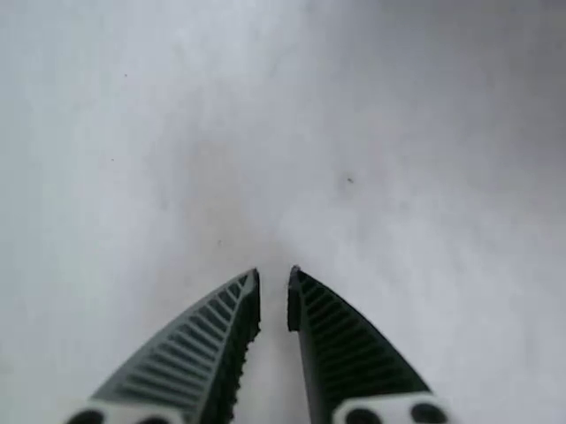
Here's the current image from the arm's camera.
> is the spot at (268, 48) nearer to camera compared to the spot at (428, 101)
Yes or no?
No.
> Guess how far the spot at (444, 302) is from the lens. (Unit: cm) Leave out the unit.
11.9
> what's the real distance the spot at (203, 178) to the spot at (268, 48)
(Unit: cm) Leave out the unit.
5.6
> Which has the larger distance to the camera, the spot at (365, 82) or the spot at (203, 178)?
spot at (203, 178)
> Roughly how far is the spot at (444, 302) from the spot at (549, 48) in the actual scene, in cm? Leave out the unit.
7.8
> Estimate, in the real 3D scene, the distance from the spot at (359, 120) to the spot at (365, 82). (Unit: cm) Leave out the unit.
1.3
> How far away does the spot at (549, 48) sit from the point where this was shot, in cm? Leave out the unit.
11.1
> Compute the depth of the spot at (359, 120) in camera coordinates. (Unit: cm) Leave out the unit.
13.4
